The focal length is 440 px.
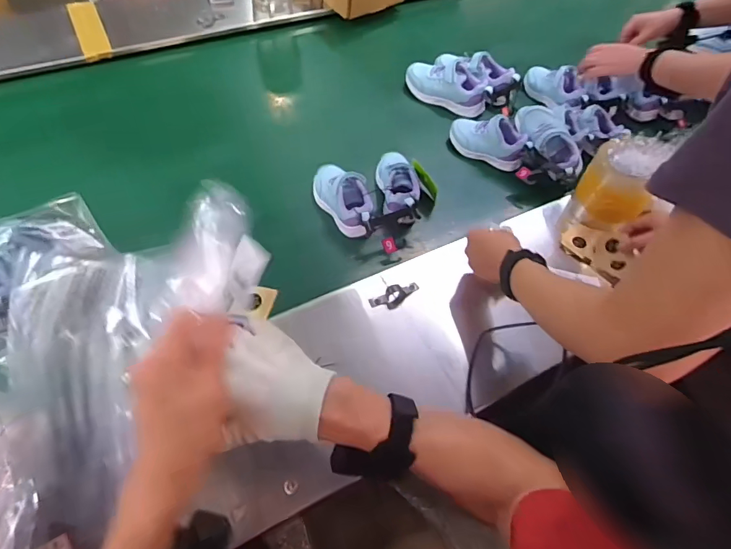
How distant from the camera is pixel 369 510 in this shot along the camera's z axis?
23.86 inches

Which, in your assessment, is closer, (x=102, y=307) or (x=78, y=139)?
(x=102, y=307)

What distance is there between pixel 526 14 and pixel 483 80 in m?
0.55

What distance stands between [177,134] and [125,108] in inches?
5.36

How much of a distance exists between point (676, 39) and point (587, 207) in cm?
49.9

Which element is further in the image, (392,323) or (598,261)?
(598,261)

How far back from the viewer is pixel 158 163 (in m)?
1.22

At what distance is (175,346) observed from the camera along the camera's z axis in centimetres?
30.2

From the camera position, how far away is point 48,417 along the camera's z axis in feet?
1.46

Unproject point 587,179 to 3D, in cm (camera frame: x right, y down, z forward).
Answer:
(36.7, -15.7, 72.5)

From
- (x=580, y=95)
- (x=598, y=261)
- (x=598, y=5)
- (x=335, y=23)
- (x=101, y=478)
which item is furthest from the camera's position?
(x=598, y=5)

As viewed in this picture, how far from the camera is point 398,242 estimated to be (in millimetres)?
709

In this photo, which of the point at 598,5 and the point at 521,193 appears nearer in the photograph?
the point at 521,193

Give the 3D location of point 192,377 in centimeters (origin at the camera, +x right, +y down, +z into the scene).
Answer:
(-12.0, 7.1, 30.5)

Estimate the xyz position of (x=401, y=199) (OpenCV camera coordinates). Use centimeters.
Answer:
(5.9, -12.2, 72.0)

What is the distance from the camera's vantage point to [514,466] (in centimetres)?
37.8

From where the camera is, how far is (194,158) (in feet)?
3.97

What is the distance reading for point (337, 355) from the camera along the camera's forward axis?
61.9 cm

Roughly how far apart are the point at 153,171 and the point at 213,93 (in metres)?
0.28

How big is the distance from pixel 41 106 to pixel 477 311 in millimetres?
1161

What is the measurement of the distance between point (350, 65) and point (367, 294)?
2.191 feet

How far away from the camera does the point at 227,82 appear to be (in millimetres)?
1126

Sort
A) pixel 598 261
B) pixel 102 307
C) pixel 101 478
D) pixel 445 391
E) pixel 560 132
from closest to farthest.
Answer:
1. pixel 101 478
2. pixel 102 307
3. pixel 445 391
4. pixel 598 261
5. pixel 560 132
